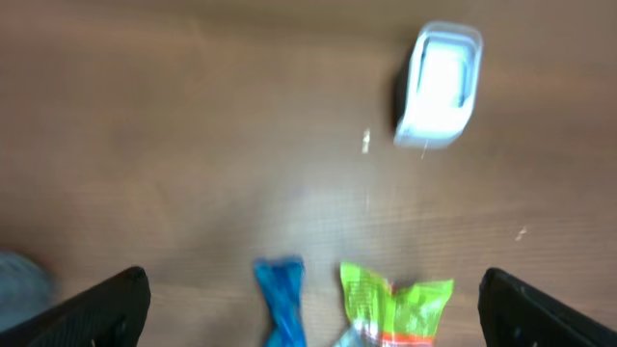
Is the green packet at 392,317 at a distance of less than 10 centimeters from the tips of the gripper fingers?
Nope
